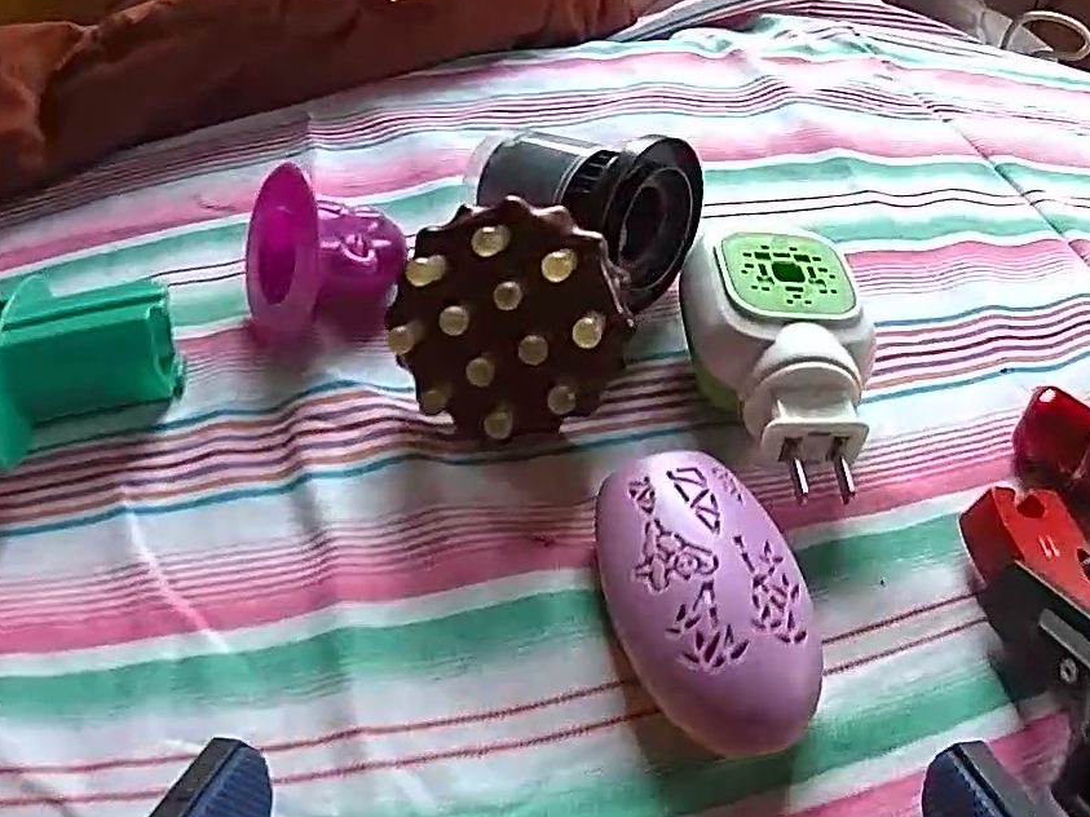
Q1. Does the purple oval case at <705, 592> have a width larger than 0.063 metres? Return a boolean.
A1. False

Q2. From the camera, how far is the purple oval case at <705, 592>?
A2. Around 0.162 metres.

